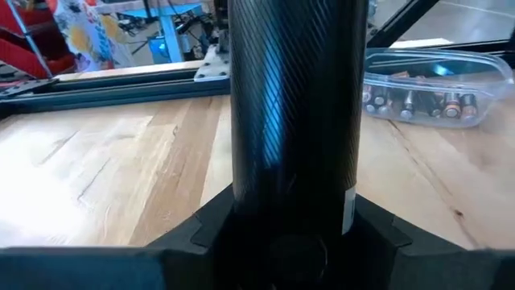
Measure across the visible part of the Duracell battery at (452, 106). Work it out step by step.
True size ≈ 2.4 cm
Edges: (452, 93), (452, 118)
Apparent size = 118 - 93 = 25 px
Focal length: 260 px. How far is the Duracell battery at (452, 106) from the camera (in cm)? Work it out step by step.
Distance from the camera = focal length * true size / apparent size = 260 * 2.4 / 25 = 25.0 cm
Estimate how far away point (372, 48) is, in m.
0.332
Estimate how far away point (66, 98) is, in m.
0.375
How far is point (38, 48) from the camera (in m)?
2.196
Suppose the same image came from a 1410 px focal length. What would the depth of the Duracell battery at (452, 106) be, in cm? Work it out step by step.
Distance from the camera = focal length * true size / apparent size = 1410 * 2.4 / 25 = 135.4 cm
